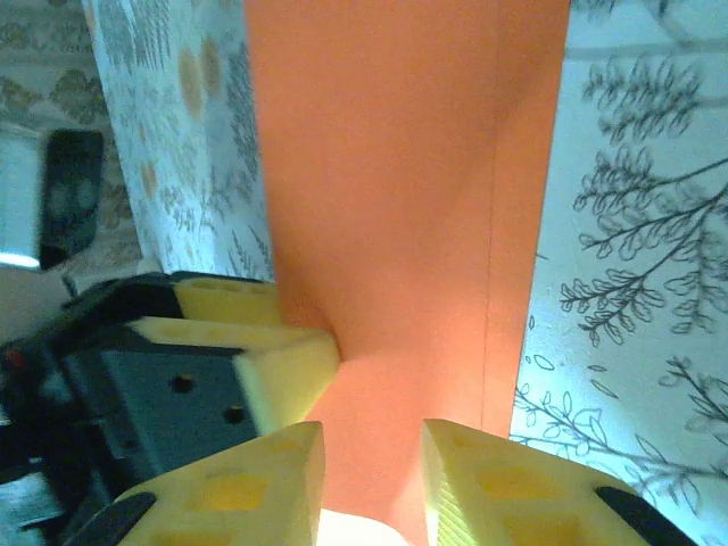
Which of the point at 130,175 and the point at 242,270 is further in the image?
the point at 130,175

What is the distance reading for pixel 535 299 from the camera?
0.330ft

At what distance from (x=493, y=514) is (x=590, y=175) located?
0.06 m

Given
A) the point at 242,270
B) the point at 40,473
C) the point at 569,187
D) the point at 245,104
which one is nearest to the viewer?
the point at 569,187

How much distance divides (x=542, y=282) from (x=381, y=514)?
0.13 metres

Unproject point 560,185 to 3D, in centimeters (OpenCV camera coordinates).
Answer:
(3.9, -1.7, 8.9)

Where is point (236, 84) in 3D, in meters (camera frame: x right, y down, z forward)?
(-0.062, -0.088, 0.208)

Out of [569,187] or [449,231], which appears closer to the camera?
[569,187]

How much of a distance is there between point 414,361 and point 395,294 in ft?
0.07

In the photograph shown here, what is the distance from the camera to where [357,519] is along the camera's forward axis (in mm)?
196

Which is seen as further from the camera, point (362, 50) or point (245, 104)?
point (245, 104)

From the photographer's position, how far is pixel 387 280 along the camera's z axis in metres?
0.14

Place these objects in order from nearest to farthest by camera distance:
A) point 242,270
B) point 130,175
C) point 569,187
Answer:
point 569,187
point 242,270
point 130,175

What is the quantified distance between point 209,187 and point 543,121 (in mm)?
234

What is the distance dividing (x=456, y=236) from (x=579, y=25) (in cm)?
5.2

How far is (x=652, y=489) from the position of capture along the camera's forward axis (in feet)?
0.29

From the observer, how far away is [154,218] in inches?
17.92

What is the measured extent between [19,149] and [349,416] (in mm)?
133

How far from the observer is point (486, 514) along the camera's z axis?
5.7 cm

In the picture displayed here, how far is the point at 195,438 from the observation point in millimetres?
126

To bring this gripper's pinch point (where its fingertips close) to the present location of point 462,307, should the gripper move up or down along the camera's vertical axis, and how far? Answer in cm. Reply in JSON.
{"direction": "up", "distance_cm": 2.6}

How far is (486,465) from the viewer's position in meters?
0.07

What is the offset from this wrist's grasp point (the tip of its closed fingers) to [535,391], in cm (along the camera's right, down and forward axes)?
(3.9, -0.7, 1.3)

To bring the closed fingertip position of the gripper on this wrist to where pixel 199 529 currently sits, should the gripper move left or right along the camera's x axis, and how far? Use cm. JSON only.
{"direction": "left", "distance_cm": 2.4}

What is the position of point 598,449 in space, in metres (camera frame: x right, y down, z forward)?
(0.051, 0.039, 0.096)

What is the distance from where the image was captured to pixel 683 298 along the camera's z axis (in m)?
0.08

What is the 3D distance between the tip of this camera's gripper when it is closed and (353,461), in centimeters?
9.1
